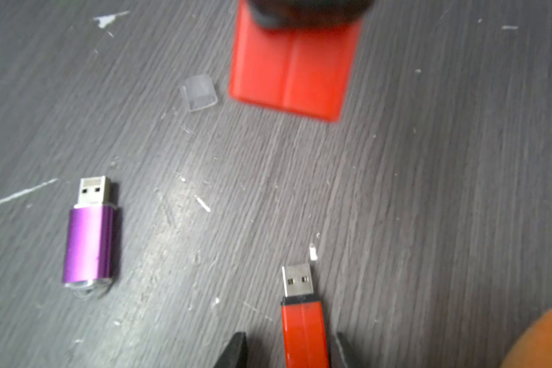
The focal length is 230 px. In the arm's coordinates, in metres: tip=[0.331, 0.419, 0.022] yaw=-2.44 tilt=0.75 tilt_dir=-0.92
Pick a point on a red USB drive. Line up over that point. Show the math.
Red USB drive: pixel (306, 353)
Where the gripper would land: (295, 343)
Offset right in the picture ~ 0.004 m
Offset up in the picture ~ -0.002 m
Picture right, in the arm's axes = (cos(yaw), sin(yaw)) = (cos(-2.44), sin(-2.44)) = (-0.764, -0.645)
Picture up, in the arm's axes = (-sin(yaw), cos(yaw)) = (0.645, -0.764)
Move = offset right * picture right + offset up * picture up = 0.004 * (-0.764, -0.645) + (-0.002) * (0.645, -0.764) = (-0.004, -0.001) m
Target = tip + move = (0.331, 0.419) + (-0.004, -0.001) = (0.327, 0.418) m
Length of the move = sqrt((-0.004)**2 + (-0.001)**2) = 0.004 m
Lined up to begin with (within 0.02 m)? 0.004 < 0.02, so yes
